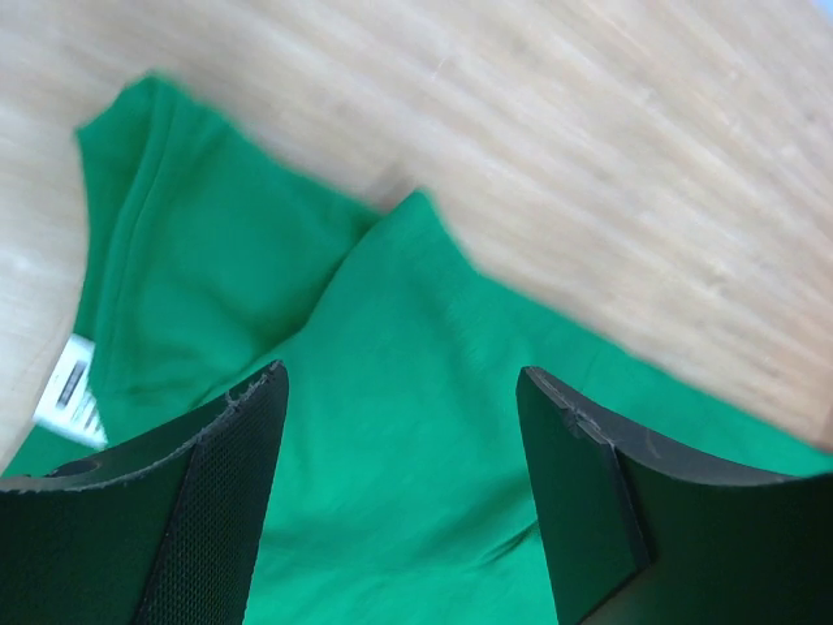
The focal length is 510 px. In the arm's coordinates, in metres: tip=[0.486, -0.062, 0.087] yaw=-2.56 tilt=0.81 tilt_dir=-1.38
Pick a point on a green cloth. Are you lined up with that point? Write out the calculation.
Green cloth: at (232, 263)
Spot straight below the gripper: (347, 338)
Gap right in the picture ≈ -0.044 m
Gap up in the picture ≈ 0.031 m
Picture right, in the arm's axes = (cos(yaw), sin(yaw)) = (cos(-2.56), sin(-2.56)) = (-0.836, -0.549)
Picture up, in the arm's axes = (-sin(yaw), cos(yaw)) = (0.549, -0.836)
Move = gap right × picture right + gap up × picture up = -0.044 × (-0.836, -0.549) + 0.031 × (0.549, -0.836) = (0.054, -0.002) m
Target = tip + move = (0.486, -0.062) + (0.054, -0.002) = (0.540, -0.064) m
Distance to move = √(0.054² + (-0.002)²) = 0.054 m
Lined up (within 0.02 m)? 0.054 ≥ 0.02, so no
